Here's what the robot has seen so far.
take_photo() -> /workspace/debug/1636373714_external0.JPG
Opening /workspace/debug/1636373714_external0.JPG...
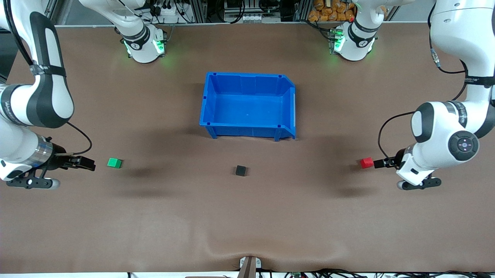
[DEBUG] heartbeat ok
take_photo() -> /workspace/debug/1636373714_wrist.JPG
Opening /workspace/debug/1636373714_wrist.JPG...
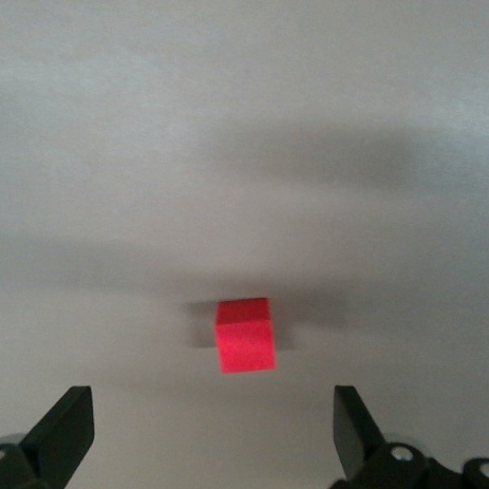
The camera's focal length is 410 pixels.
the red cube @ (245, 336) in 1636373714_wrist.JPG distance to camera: 243 millimetres
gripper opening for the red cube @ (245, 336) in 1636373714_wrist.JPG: 34 millimetres
